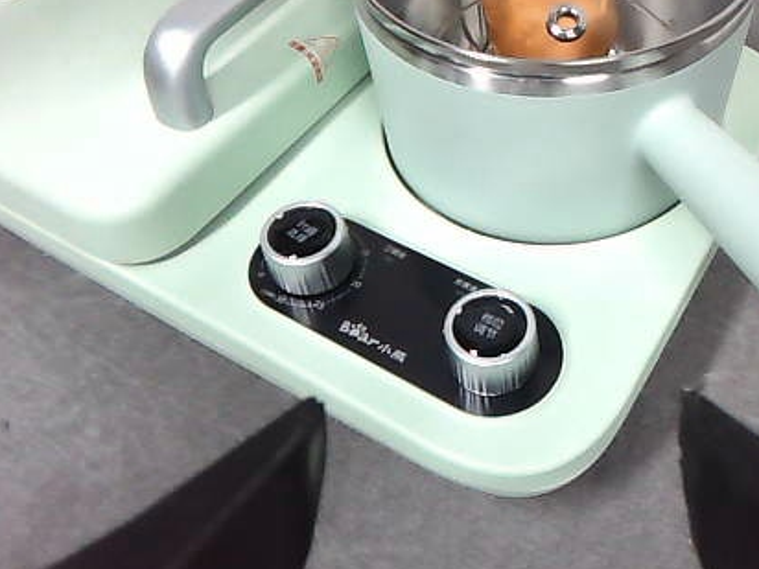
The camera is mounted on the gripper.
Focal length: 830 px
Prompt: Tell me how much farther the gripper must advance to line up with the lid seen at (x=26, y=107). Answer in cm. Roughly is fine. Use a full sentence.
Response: Ignoring sideways offset, the lid seen at (x=26, y=107) is ahead of the fingertips along the gripper's pointing direction by 24 cm.

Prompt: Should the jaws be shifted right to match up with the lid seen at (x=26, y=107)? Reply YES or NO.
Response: NO

